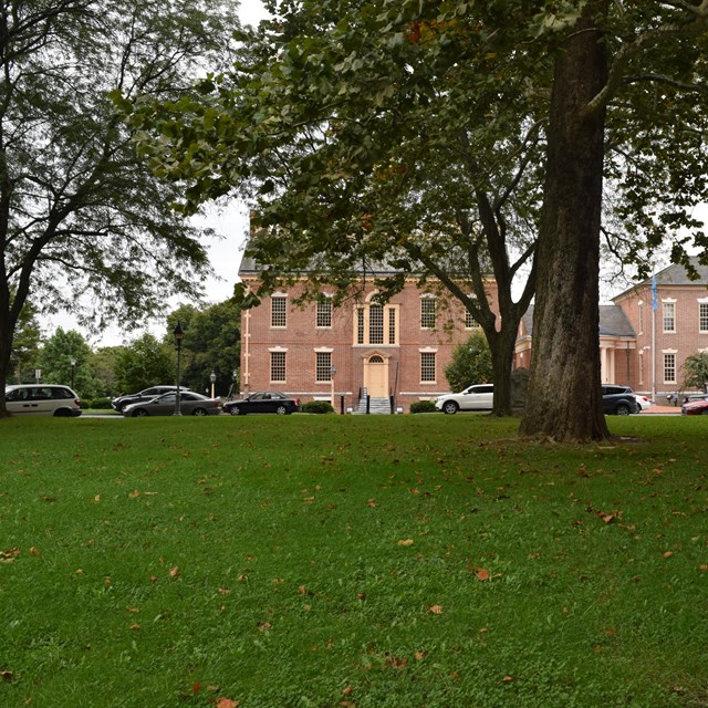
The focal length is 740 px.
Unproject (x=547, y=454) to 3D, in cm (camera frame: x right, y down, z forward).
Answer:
(280, 145, 1073)

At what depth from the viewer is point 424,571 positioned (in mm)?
5645

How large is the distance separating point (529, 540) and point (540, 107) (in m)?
13.7

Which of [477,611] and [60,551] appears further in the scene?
[60,551]

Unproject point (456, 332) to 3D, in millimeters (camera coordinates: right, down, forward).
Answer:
(7534, -1588, 54438)

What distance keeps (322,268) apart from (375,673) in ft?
56.9

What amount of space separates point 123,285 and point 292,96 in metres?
17.2

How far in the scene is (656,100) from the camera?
1359 cm

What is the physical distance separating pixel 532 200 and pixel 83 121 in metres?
11.7

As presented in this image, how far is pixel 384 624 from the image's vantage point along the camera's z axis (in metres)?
4.80

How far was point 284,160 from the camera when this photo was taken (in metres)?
14.4

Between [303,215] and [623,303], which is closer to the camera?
[303,215]

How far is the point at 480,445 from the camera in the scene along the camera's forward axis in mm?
12633

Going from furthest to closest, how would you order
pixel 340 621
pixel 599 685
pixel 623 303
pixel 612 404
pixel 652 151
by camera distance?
pixel 623 303 > pixel 612 404 > pixel 652 151 > pixel 340 621 > pixel 599 685

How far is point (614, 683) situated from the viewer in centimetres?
404

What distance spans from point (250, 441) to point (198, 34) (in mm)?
12676

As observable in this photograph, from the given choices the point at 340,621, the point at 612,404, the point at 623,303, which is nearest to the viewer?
the point at 340,621

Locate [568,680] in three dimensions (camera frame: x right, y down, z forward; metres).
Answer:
(1.18, 1.80, 4.08)

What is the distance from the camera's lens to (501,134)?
1378 cm

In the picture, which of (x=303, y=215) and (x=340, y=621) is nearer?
(x=340, y=621)

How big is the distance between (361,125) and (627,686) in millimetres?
6432

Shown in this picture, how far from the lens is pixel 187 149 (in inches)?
294

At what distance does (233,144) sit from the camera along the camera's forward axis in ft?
24.8
